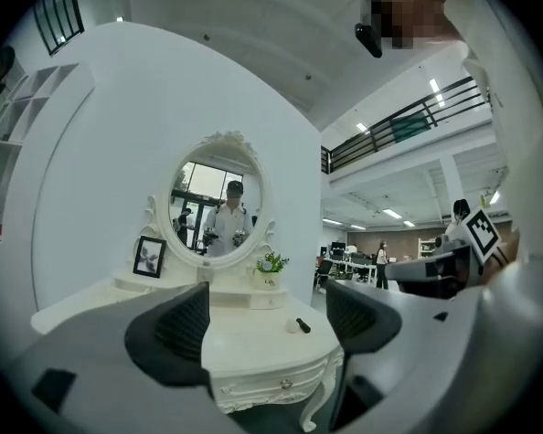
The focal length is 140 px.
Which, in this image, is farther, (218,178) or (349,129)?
(349,129)

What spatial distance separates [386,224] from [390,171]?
4343 millimetres

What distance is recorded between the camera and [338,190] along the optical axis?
3519 mm

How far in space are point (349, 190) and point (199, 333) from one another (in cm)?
407.8

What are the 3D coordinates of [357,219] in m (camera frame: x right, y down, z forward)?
(3.729, 0.133, 5.400)

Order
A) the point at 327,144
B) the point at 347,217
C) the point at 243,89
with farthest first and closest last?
the point at 347,217
the point at 327,144
the point at 243,89

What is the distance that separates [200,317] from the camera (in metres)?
0.066

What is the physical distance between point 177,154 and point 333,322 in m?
0.822

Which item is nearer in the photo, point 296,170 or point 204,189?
point 204,189

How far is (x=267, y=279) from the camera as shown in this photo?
603mm

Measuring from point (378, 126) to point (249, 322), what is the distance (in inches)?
187.50

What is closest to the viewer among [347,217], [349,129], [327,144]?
[349,129]

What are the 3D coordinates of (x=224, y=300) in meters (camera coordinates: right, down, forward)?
(-0.215, 0.382, 0.562)

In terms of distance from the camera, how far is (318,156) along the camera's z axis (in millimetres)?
1146

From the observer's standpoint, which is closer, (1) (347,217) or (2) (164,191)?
(2) (164,191)

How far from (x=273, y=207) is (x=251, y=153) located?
350 mm

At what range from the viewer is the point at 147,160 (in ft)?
1.687

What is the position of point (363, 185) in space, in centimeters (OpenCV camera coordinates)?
(229.8, -79.3, 303.1)

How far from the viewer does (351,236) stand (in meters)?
5.981

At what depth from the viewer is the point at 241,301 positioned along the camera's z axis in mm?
579

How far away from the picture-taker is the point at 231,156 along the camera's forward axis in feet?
2.478

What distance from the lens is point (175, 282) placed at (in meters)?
0.462

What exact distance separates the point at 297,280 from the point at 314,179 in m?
0.773
